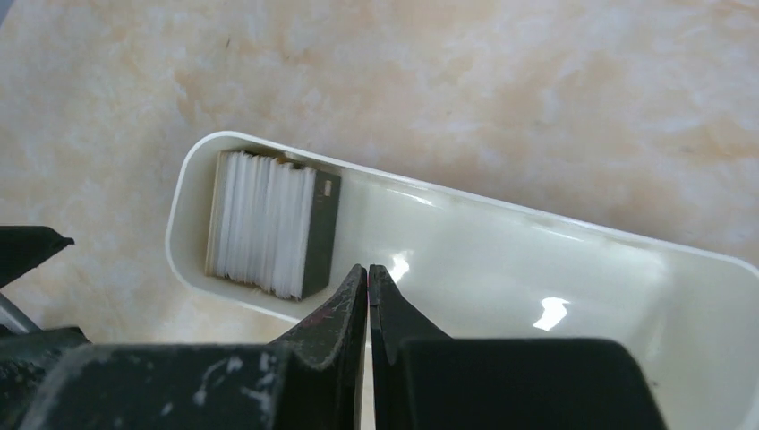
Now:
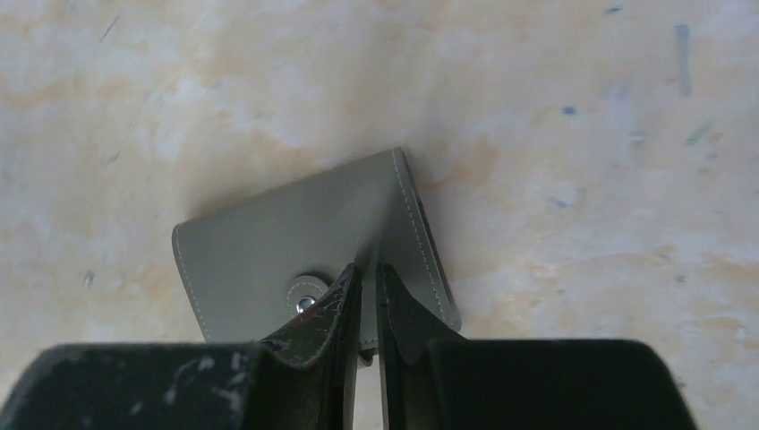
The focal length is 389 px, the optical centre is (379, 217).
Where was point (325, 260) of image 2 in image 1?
out of view
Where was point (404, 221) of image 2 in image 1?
out of view
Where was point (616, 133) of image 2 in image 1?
out of view
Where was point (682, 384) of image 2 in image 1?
on the gripper
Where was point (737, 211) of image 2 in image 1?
out of view
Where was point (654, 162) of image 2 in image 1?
out of view
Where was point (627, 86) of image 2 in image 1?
out of view
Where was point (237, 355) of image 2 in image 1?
on the gripper
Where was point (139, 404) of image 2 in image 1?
on the gripper
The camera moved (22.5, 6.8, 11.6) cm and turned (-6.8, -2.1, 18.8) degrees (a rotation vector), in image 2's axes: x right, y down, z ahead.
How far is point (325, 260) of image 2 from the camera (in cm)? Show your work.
Match in image 1: out of view, so can't triangulate
Depth by eye ≈ 15.7 cm
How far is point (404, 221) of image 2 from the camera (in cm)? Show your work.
Match in image 1: out of view, so can't triangulate
Depth by eye ≈ 15.0 cm
